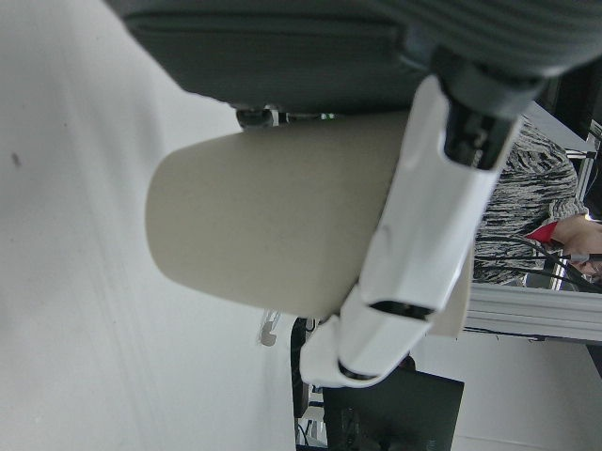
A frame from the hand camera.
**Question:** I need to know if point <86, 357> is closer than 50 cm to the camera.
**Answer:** Yes.

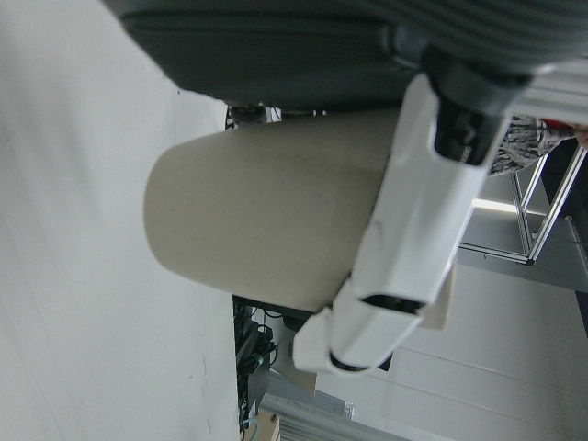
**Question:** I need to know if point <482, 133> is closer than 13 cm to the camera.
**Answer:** Yes.

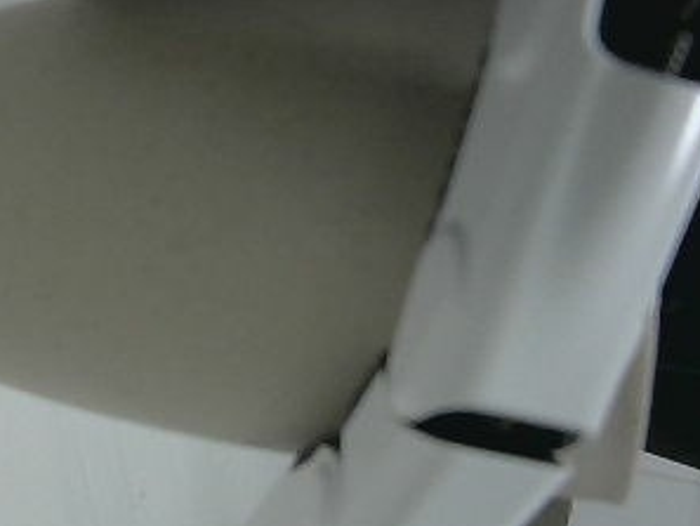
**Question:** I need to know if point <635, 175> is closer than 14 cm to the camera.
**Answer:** Yes.

